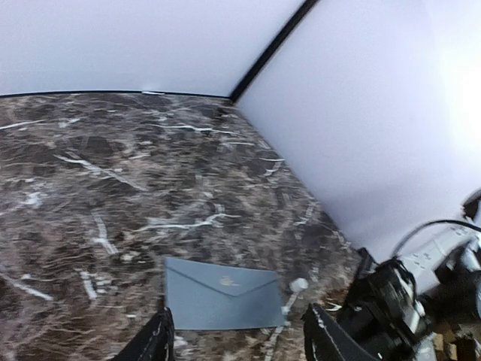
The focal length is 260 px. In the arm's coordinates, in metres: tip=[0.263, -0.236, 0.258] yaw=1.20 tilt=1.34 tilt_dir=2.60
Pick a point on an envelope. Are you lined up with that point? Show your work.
Envelope: pixel (209, 296)
Where the gripper would land if it went straight down: below the picture
Error right in the picture ≈ 0.113 m
Error up in the picture ≈ 0.126 m
Picture right, in the arm's axes = (cos(yaw), sin(yaw)) = (cos(1.20), sin(1.20)) = (0.362, 0.932)
Picture up, in the arm's axes = (-sin(yaw), cos(yaw)) = (-0.932, 0.362)
Move = error right × picture right + error up × picture up = 0.113 × (0.362, 0.932) + 0.126 × (-0.932, 0.362) = (-0.077, 0.151) m
New position = tip + move = (0.263, -0.236) + (-0.077, 0.151) = (0.186, -0.085) m
Distance to move = √((-0.077)² + 0.151²) = 0.169 m
Lined up (within 0.02 m)? 0.169 ≥ 0.02, so no
